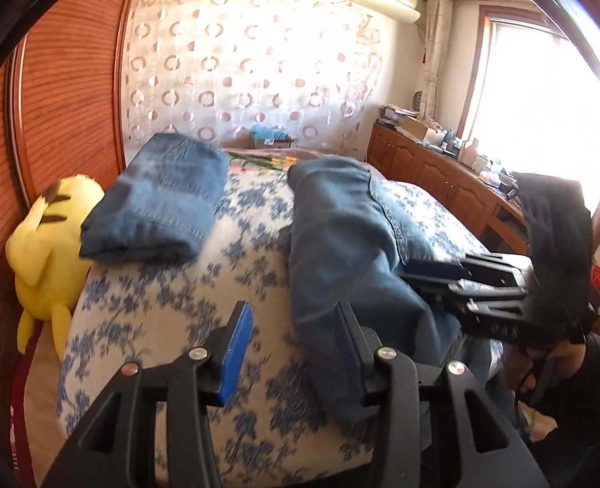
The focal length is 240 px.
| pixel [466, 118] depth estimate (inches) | 57.2 |
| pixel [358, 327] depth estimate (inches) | 3.6 |
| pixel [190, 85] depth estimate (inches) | 58.2 |
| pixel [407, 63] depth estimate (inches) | 67.4 |
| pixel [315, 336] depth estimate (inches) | 6.0 |
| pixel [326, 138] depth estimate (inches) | 82.1 |
